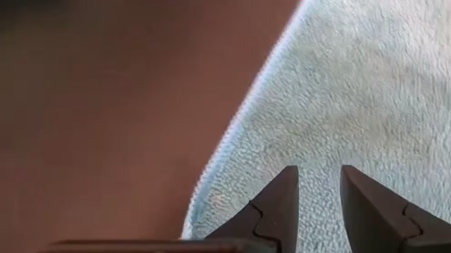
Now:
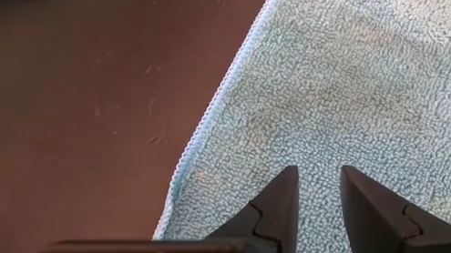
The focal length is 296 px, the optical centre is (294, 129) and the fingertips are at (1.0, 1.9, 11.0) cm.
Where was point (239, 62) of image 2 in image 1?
[258, 88]
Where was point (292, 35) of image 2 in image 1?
[311, 64]
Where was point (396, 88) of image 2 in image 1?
[407, 119]
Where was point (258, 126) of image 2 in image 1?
[275, 151]
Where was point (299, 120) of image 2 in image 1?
[315, 147]
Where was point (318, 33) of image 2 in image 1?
[335, 63]
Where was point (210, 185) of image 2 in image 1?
[227, 208]
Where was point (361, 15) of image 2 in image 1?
[376, 47]
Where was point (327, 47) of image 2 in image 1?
[343, 78]
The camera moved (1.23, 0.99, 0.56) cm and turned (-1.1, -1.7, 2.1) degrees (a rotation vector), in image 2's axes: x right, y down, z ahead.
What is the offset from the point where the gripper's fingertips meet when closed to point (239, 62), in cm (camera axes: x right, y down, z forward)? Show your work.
Match in image 1: (258, 88)
Lens distortion: small
With the camera's turn undone = (258, 88) rotated by (1.1, 1.7, -2.1) degrees = (265, 84)
Parallax in x = 265 - 239 = 26 px
Pixels from centre = 265 - 294 = -29 px
Depth = (focal length · move right - pixels from centre · move ahead) / parallax = (296 · 1.23 - (-29) · 0.56) / 26 = (364.08 - (-16.24)) / 26 = 380.32 / 26 = 14.6 cm
Right of the camera = (x - centre x) · depth / focal length = (239 - 294) · 14.6 / 296 = -2.7 cm
Down from the camera = (y - centre y) · depth / focal length = (62 - 129) · 14.6 / 296 = -3.3 cm
Offset = (right, down, depth) - fingertips = (-2.7, -3.3, 14.6) - (1.0, 1.9, 11.0) = (-3.7, -5.2, 3.6) cm
Between the fingers? no
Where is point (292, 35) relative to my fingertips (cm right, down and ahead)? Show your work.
Match in image 1: (311, 64)
Lens distortion: small
With the camera's turn undone = (311, 64) rotated by (1.1, 1.7, -2.1) degrees = (317, 57)
Parallax in x = 317 - 292 = 25 px
Pixels from centre = 317 - 294 = 23 px
Depth = (focal length · move right - pixels from centre · move ahead) / parallax = (296 · 1.23 - 23 · 0.56) / 25 = (364.08 - 12.88) / 25 = 351.2 / 25 = 14.0 cm
Right of the camera = (x - centre x) · depth / focal length = (292 - 294) · 14.0 / 296 = -0.1 cm
Down from the camera = (y - centre y) · depth / focal length = (35 - 129) · 14.0 / 296 = -4.4 cm
Offset = (right, down, depth) - fingertips = (-0.1, -4.4, 14.0) - (1.0, 1.9, 11.0) = (-1.1, -6.3, 3.0) cm
Between the fingers? no
